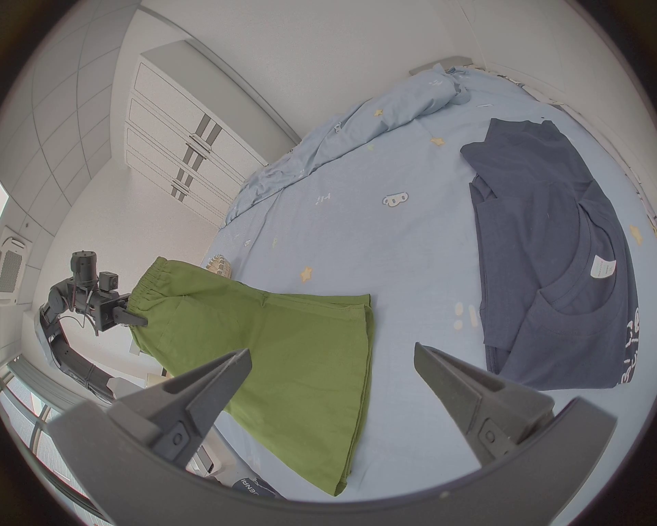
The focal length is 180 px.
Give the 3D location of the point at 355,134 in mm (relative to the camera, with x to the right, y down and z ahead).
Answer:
(94, -447, 530)

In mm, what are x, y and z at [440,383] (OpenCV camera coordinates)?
(52, 55, 63)

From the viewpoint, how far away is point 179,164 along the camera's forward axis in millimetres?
1328

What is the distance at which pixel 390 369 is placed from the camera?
0.193 m

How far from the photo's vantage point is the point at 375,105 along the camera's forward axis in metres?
0.488

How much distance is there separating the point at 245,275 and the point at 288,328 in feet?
1.065

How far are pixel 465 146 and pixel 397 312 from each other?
339 mm

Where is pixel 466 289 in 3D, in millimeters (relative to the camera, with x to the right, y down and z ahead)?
(169, 31, 183)

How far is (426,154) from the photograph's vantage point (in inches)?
12.93

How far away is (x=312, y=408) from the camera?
214mm

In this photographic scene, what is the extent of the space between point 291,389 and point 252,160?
5.108ft

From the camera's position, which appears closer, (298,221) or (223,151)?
(298,221)

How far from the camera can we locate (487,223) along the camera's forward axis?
0.188 m

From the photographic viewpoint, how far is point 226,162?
4.250ft

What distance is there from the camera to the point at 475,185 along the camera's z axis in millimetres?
221

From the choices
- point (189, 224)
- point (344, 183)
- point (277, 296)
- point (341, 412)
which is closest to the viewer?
point (341, 412)

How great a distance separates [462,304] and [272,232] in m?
0.569

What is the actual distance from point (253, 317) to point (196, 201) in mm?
2260

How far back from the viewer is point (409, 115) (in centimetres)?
42.0

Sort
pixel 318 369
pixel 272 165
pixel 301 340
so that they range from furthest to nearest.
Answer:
pixel 272 165
pixel 301 340
pixel 318 369

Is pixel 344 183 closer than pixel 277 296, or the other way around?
pixel 277 296

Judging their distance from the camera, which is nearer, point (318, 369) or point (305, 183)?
point (318, 369)

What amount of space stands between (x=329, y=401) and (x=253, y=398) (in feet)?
0.523
